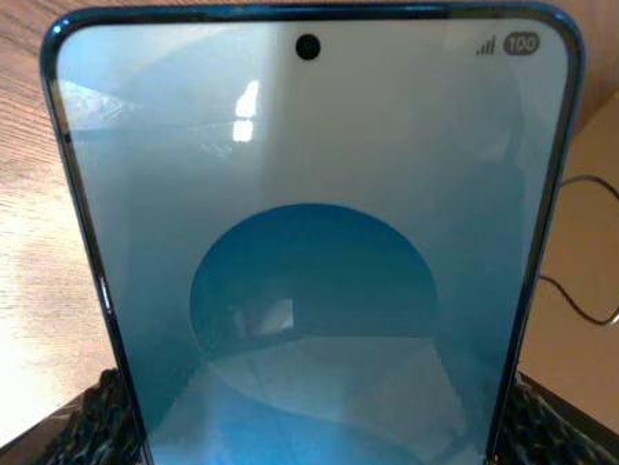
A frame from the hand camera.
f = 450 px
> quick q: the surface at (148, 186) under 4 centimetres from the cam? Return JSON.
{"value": false}
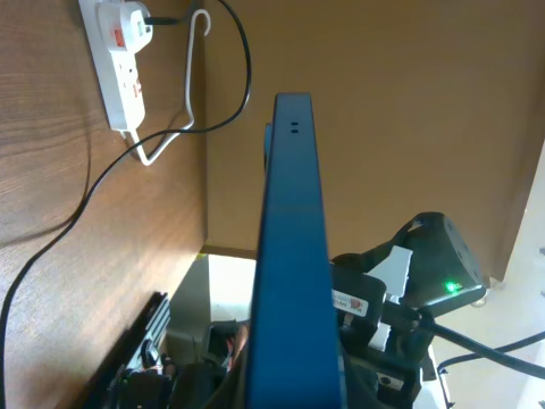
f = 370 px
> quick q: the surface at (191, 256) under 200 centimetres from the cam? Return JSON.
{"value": true}
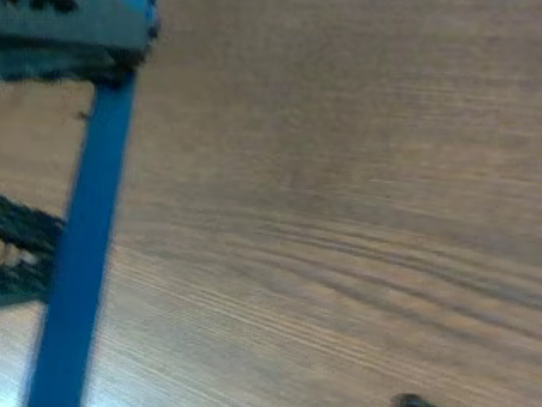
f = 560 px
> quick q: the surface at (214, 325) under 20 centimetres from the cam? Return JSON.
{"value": false}
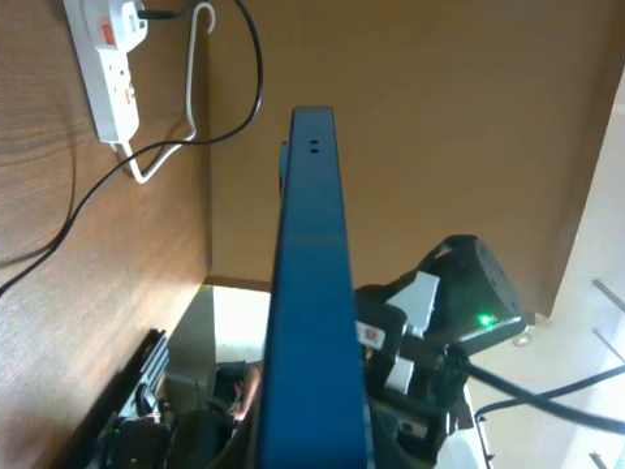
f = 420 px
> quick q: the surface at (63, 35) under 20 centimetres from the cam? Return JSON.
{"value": false}
